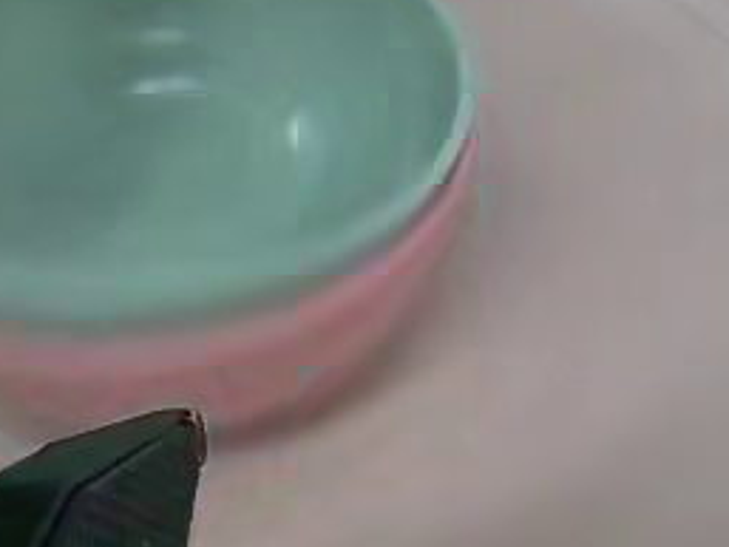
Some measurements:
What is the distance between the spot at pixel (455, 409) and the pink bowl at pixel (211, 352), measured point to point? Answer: My estimate is 7.5 cm.
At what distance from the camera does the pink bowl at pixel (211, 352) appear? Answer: 21.2 cm or so.
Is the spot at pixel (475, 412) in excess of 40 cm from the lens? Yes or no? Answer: no
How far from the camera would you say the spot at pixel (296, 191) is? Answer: 28.9 cm or so.
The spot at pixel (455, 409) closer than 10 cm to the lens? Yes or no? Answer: no
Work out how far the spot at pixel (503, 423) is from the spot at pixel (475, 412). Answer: Close to 0.7 cm.
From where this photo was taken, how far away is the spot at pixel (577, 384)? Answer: Maybe 27.7 cm.
